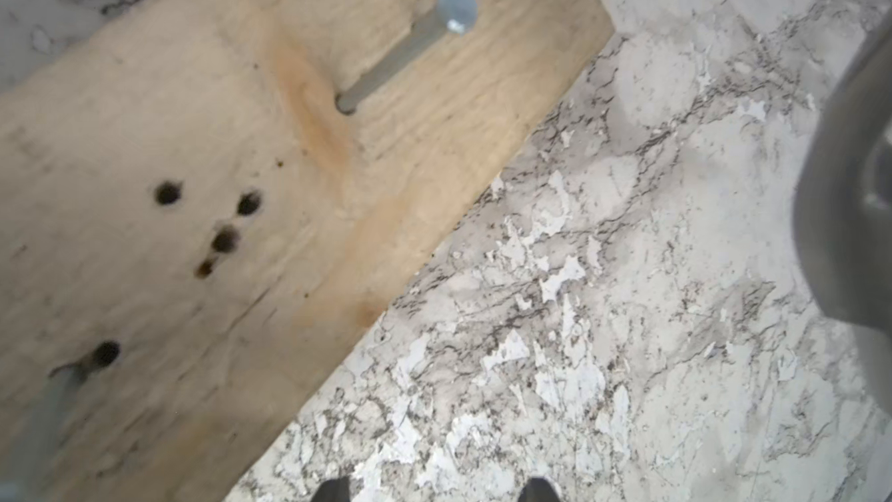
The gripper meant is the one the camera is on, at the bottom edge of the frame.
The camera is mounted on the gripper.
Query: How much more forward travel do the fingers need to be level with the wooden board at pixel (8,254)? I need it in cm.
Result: 0.8 cm ahead.
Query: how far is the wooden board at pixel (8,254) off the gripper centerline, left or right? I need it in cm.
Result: Close to 7.4 cm to the left.
